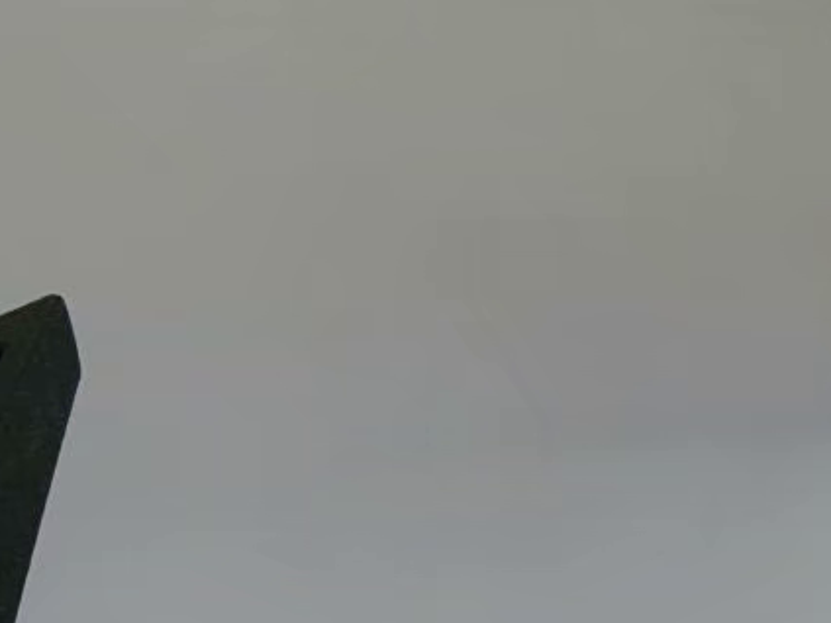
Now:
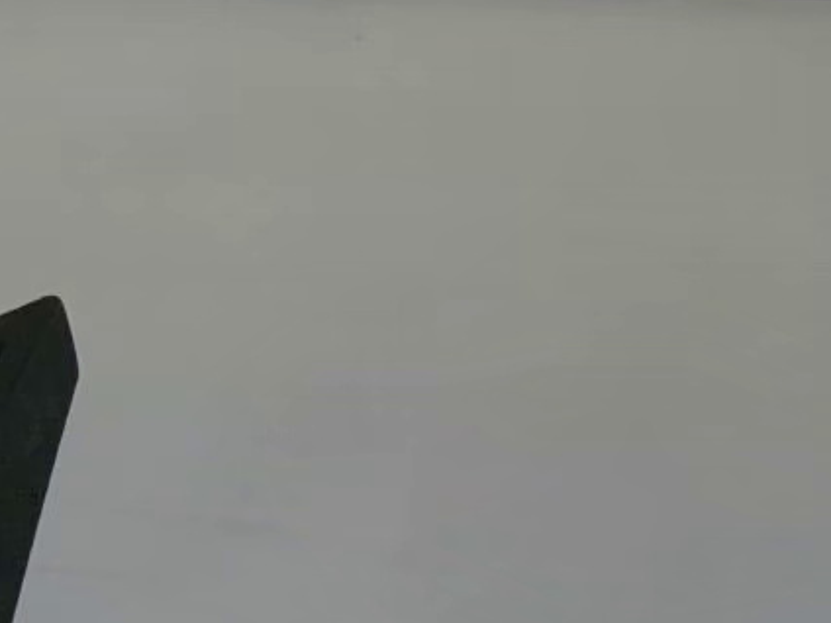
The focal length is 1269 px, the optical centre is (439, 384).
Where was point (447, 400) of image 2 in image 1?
[296, 252]
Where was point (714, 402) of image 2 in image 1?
[533, 255]
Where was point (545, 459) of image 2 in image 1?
[383, 306]
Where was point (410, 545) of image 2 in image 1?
[262, 384]
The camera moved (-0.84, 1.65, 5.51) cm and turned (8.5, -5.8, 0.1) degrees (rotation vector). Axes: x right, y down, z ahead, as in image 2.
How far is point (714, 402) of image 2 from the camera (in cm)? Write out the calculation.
In image 1: (533, 255)
Lens distortion: small
Without the rotation = (533, 255) rotated by (-8.5, 5.8, -0.1) degrees = (663, 443)
Parallax in x = 663 − 714 = -51 px
Pixels from centre = 663 − 439 = 224 px
Depth = (focal length × move right − pixels from centre × move ahead) ÷ parallax = (1269 × (-0.84) − 224 × 5.51) ÷ (-51) = (-1065.96 − 1234.24) ÷ (-51) = -2300.2 ÷ (-51) = 45.1 cm
